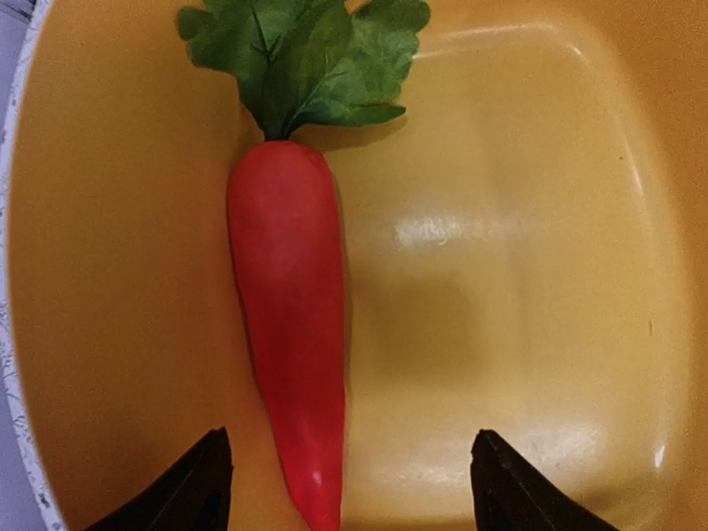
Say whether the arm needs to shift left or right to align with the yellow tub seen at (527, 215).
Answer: Right.
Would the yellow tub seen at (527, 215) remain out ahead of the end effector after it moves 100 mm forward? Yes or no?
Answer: No.
